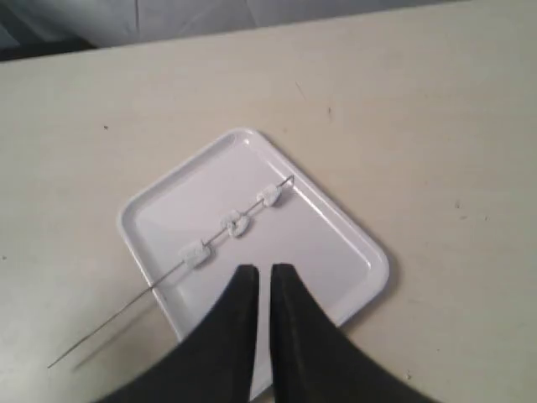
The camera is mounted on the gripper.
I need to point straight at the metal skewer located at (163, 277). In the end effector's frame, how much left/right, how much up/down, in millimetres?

Left: 103 millimetres, down: 166 millimetres.

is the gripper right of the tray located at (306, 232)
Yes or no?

No.

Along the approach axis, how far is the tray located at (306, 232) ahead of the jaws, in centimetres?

26.9 centimetres.

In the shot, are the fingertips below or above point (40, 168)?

Below.

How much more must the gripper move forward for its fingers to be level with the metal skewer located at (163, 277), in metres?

0.264 metres.

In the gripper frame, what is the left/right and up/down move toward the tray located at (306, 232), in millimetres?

Right: 43 millimetres, down: 119 millimetres.

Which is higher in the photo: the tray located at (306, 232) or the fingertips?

The tray located at (306, 232).

